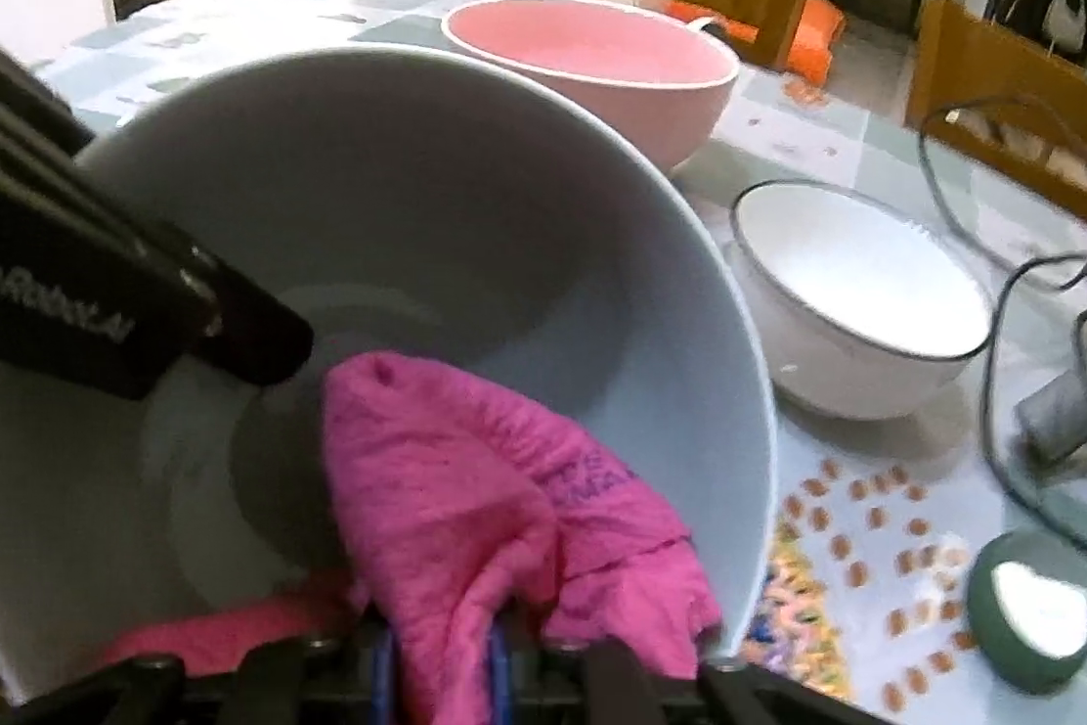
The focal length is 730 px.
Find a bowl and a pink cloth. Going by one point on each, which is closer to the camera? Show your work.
Bowl: at (626, 57), depth ≈ 39.1 cm
Pink cloth: at (468, 498), depth ≈ 12.5 cm
Depths: 12.5 < 39.1
Answer: pink cloth
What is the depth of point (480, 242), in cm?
15.4
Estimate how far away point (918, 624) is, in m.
0.199
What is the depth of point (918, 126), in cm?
54.0
